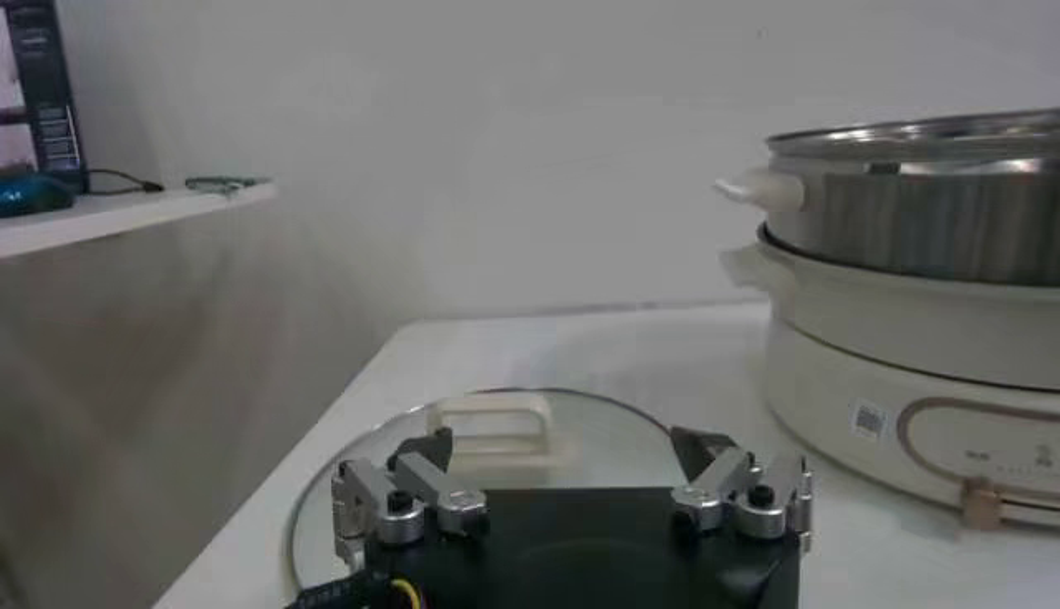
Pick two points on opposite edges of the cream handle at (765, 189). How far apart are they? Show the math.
Actual size ~ 5.8 cm
Endpoints: (724, 178), (802, 199)
Apparent size = sqrt((802 - 724)**2 + (199 - 178)**2) = 81 px
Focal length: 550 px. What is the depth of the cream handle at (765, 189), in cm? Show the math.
Depth = focal length * actual size / apparent size = 550 * 5.8 / 81 = 39.4 cm
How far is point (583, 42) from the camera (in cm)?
64.6
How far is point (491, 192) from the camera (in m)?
0.713
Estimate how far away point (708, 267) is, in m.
0.715
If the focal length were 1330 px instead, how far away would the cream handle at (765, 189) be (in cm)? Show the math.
Depth = focal length * actual size / apparent size = 1330 * 5.8 / 81 = 95.2 cm
